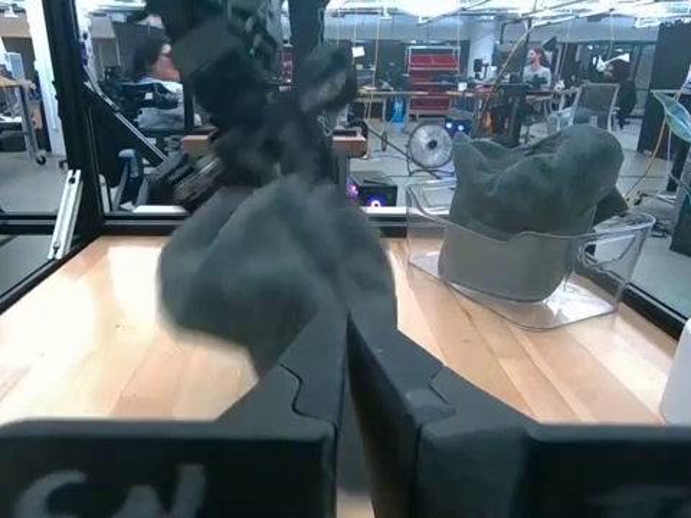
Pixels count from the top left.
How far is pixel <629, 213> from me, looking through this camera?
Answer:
Around 22 inches
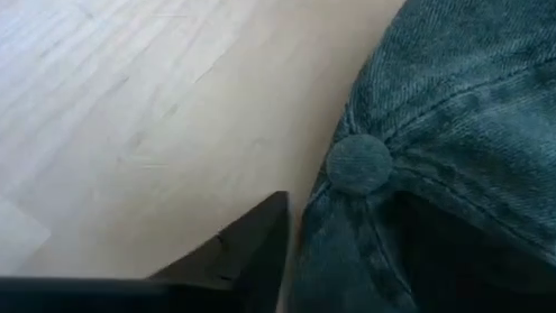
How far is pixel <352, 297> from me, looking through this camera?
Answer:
Around 4 inches
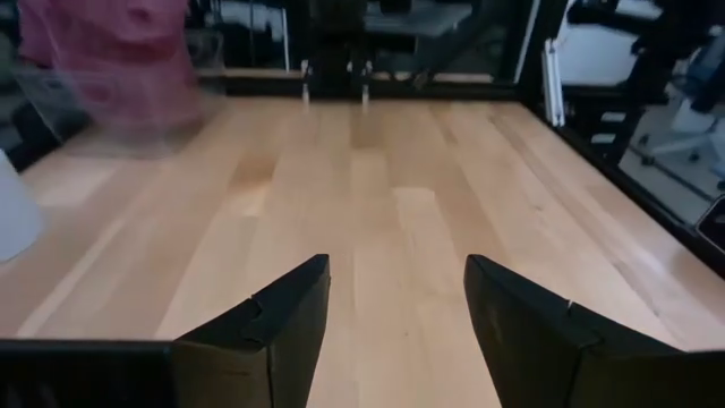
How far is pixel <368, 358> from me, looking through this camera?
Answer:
Around 10 inches
